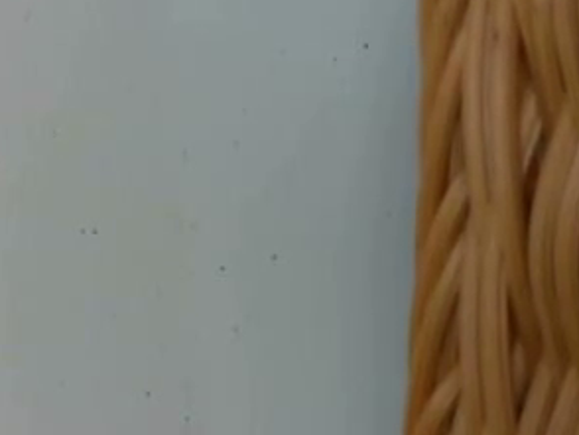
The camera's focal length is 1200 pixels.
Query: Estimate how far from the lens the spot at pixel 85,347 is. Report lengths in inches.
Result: 9.4 in.
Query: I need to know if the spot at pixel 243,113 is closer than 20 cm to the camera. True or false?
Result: False.
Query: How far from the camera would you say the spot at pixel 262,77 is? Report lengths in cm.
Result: 26.7 cm.
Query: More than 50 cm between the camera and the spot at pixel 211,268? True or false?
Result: False.
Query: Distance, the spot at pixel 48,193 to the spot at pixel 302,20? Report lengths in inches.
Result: 2.9 in.
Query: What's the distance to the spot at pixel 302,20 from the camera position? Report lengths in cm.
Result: 27.4 cm.
